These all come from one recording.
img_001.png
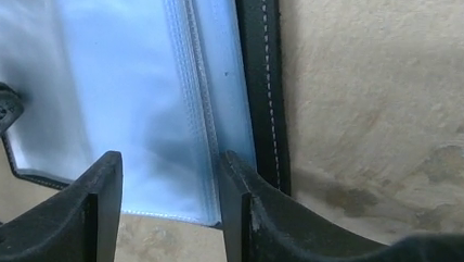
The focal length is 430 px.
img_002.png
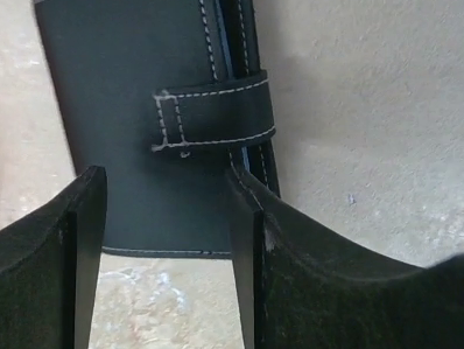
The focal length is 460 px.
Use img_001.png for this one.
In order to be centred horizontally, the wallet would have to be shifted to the right.
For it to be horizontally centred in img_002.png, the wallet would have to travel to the right.
